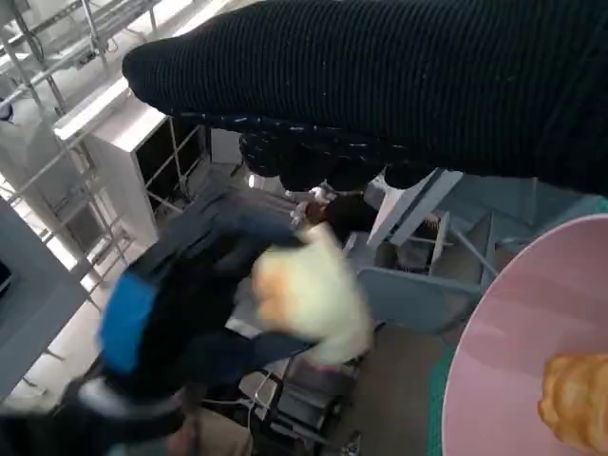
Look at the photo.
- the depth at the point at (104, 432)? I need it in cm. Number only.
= 18.2
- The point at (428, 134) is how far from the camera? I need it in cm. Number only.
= 6.7
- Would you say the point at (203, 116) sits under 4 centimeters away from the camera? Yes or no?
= no
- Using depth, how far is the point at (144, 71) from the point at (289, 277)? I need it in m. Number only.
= 0.110
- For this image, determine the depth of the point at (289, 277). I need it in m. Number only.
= 0.170
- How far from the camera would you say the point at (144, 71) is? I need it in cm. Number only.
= 7.9
